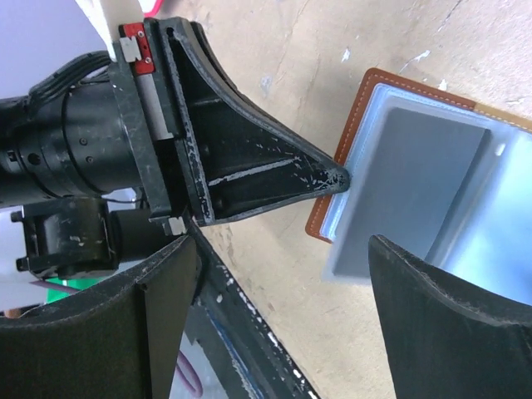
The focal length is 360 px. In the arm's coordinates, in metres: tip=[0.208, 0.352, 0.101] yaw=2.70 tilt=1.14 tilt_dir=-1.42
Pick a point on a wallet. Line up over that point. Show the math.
Wallet: pixel (507, 193)
Spot straight below the gripper: (403, 227)
Gap right in the image ≈ 0.055 m
Gap up in the image ≈ 0.019 m
Image right, in the arm's axes = (cos(yaw), sin(yaw)) = (cos(2.70), sin(2.70)) = (-0.904, 0.427)
Image up, in the arm's axes = (-sin(yaw), cos(yaw)) = (-0.427, -0.904)
Move = gap right * image right + gap up * image up = 0.055 * (-0.904, 0.427) + 0.019 * (-0.427, -0.904) = (-0.058, 0.006) m
Goal = tip + move = (0.208, 0.352) + (-0.058, 0.006) = (0.150, 0.358) m
Distance to move = sqrt((-0.058)^2 + 0.006^2) = 0.058 m
Lined up before the move (within 0.02 m)? 0.058 >= 0.02, so no
